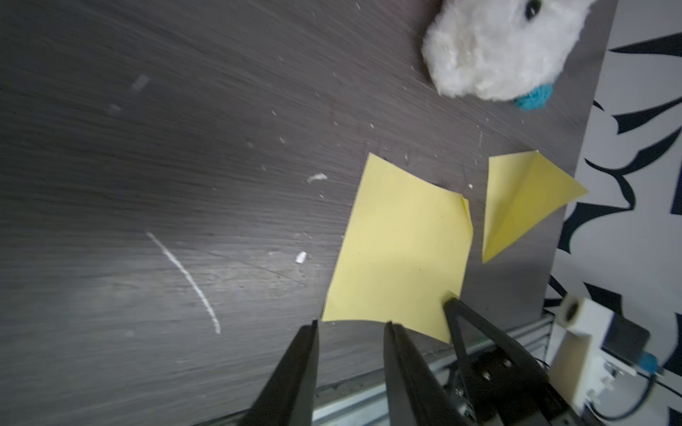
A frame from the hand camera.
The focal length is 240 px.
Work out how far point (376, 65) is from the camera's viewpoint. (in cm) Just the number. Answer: 19.9
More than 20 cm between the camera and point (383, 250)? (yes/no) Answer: yes
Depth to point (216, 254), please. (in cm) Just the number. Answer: 15.7
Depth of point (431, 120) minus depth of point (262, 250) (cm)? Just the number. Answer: 7.1
